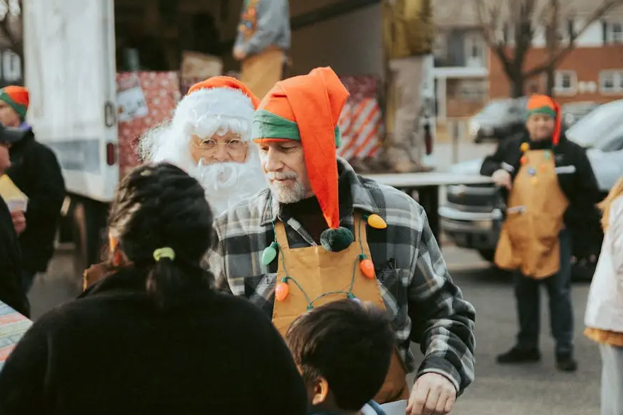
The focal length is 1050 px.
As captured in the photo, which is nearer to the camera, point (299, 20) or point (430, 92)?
point (430, 92)

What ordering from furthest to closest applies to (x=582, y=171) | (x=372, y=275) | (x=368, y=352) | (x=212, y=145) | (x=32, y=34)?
(x=32, y=34) → (x=582, y=171) → (x=212, y=145) → (x=372, y=275) → (x=368, y=352)

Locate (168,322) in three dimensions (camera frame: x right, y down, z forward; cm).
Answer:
(-27, 21, 195)

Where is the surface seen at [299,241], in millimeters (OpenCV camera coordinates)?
(-34, 93, 2836)

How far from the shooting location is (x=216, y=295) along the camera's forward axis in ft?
6.69

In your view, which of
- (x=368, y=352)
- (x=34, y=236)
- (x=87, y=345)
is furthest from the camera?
(x=34, y=236)

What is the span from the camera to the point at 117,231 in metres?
2.03

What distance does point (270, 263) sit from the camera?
2.82 meters

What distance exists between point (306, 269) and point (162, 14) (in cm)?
1200

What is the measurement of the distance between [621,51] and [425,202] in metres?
66.3

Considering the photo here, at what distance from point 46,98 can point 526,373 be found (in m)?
6.94

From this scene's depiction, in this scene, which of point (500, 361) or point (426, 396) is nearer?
point (426, 396)

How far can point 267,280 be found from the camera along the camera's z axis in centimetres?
281

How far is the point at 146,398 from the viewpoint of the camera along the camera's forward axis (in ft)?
6.31

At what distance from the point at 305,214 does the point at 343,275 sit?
22cm

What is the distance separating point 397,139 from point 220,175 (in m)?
5.47

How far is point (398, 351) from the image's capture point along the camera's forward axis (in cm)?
279

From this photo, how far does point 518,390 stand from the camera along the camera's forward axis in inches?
284

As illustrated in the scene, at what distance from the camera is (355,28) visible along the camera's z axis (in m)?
10.5

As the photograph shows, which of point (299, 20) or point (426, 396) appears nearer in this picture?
point (426, 396)

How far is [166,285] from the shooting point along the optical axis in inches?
76.4

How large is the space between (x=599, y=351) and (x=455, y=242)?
3817 mm

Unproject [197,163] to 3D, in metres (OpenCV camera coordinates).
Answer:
(-0.45, -0.17, 4.09)
